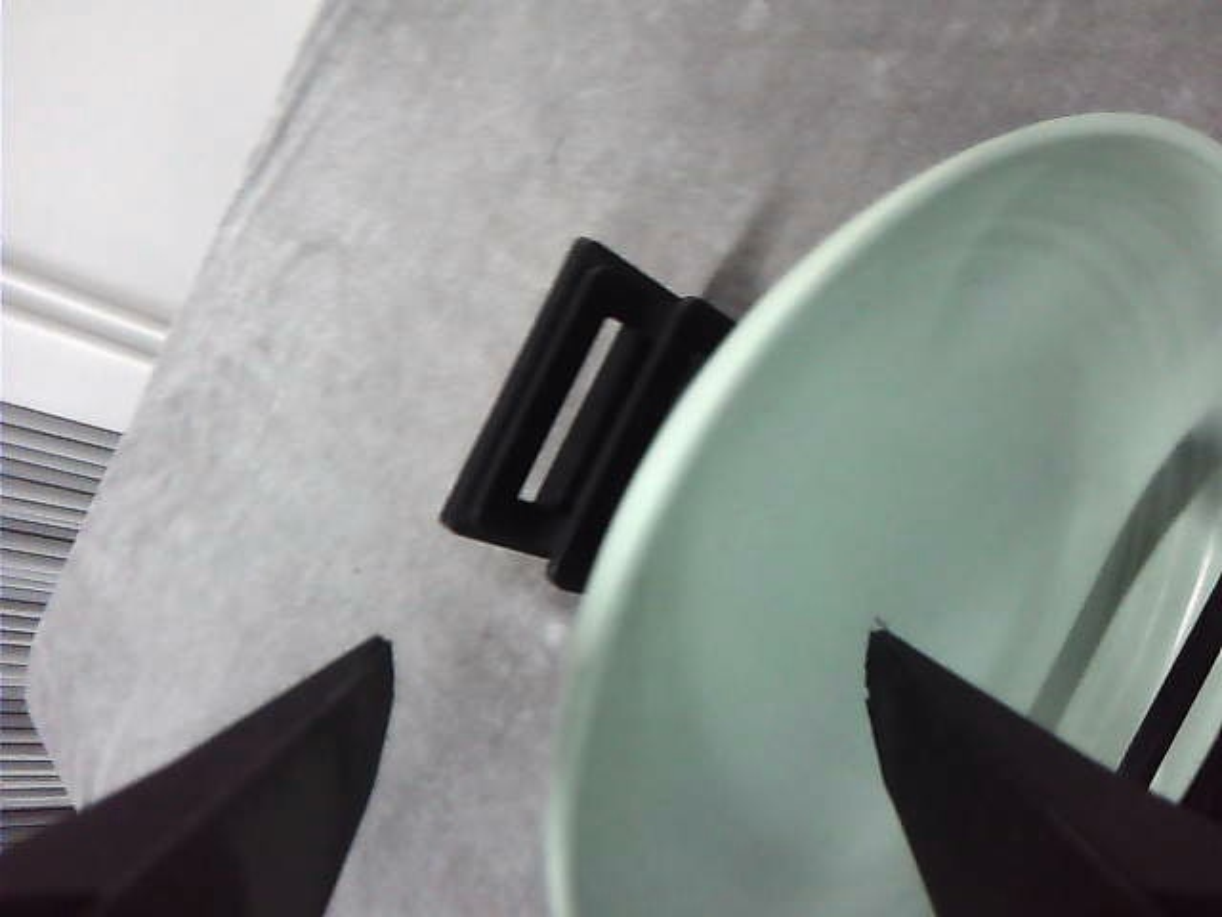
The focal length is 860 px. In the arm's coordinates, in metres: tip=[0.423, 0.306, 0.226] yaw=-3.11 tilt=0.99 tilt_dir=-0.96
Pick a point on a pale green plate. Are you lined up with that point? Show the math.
Pale green plate: at (927, 438)
Going straight down, the gripper lands at: (633, 662)
Gap right in the picture ≈ 0.028 m
Gap up in the picture ≈ 0.046 m
Picture right, in the arm's axes = (cos(yaw), sin(yaw)) = (cos(-3.11), sin(-3.11)) = (-1.000, -0.032)
Picture up, in the arm's axes = (-sin(yaw), cos(yaw)) = (0.032, -1.000)
Move = gap right × picture right + gap up × picture up = 0.028 × (-1.000, -0.032) + 0.046 × (0.032, -1.000) = (-0.027, -0.047) m
Goal = tip + move = (0.423, 0.306) + (-0.027, -0.047) = (0.396, 0.259) m
Length of the move = √((-0.027)² + (-0.047)²) = 0.054 m
Lined up (within 0.02 m)? 0.054 ≥ 0.02, so no
